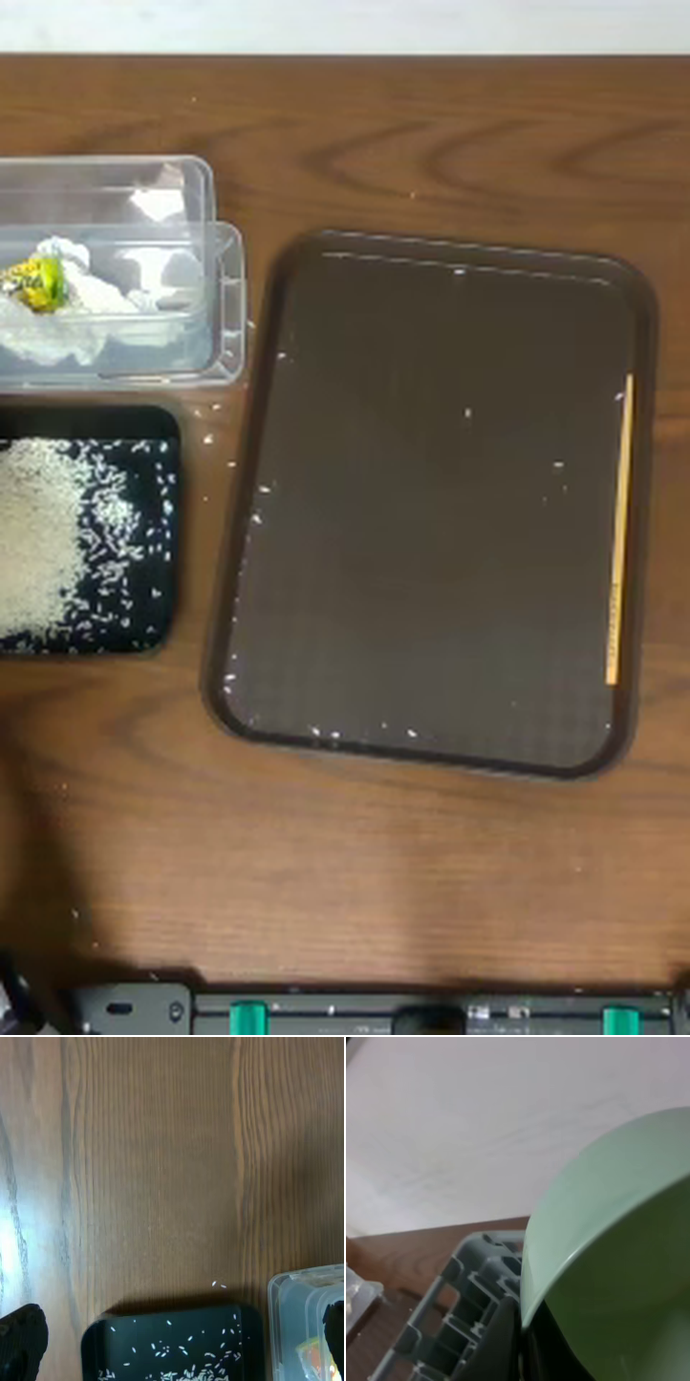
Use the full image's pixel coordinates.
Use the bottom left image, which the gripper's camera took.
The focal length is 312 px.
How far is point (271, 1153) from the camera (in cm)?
38.1
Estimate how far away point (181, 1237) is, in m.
0.358
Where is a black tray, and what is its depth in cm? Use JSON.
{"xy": [126, 1342], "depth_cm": 34.0}
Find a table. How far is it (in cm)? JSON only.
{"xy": [162, 1151], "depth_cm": 35.3}
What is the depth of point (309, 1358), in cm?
35.9
